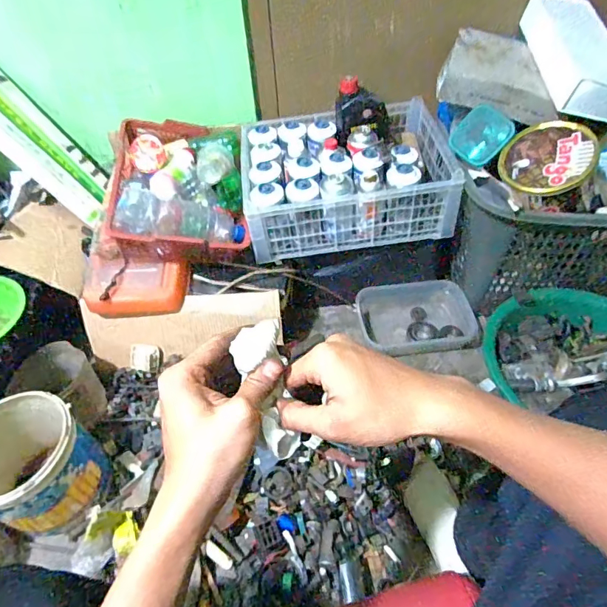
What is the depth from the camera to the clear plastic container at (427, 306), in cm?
99.7
